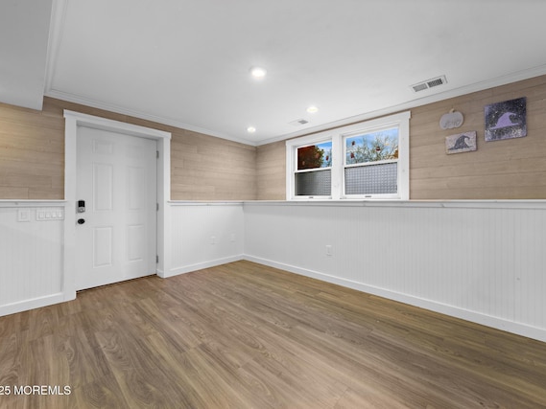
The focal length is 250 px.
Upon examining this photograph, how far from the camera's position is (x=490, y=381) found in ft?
5.04

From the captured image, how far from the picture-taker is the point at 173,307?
2722 mm

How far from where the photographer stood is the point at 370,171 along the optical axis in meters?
3.63

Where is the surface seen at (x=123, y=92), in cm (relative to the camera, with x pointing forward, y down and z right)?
(290, -128, -169)

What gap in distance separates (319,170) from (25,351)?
3940 millimetres

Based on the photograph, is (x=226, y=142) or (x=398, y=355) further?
(x=226, y=142)

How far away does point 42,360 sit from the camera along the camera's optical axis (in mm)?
1861

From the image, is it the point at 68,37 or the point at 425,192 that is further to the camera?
the point at 425,192

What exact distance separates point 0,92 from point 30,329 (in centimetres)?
220

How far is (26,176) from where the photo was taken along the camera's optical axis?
2772 millimetres

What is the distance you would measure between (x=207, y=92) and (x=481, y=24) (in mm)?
2512

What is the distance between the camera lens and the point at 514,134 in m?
2.38

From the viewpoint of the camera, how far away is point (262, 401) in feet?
4.70

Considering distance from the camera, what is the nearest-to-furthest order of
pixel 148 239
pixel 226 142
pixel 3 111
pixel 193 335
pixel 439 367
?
pixel 439 367
pixel 193 335
pixel 3 111
pixel 148 239
pixel 226 142

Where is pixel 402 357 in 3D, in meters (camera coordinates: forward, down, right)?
(1.79, 1.12, 0.95)

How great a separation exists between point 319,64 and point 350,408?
2.58m

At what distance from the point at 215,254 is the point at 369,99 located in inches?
134

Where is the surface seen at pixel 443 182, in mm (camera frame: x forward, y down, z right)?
(2841, -259, 2011)

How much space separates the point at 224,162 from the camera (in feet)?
15.1

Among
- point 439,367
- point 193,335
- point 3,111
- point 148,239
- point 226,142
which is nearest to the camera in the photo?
point 439,367

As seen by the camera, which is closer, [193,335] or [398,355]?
[398,355]

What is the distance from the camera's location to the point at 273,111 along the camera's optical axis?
11.3 feet

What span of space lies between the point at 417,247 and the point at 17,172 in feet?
14.3
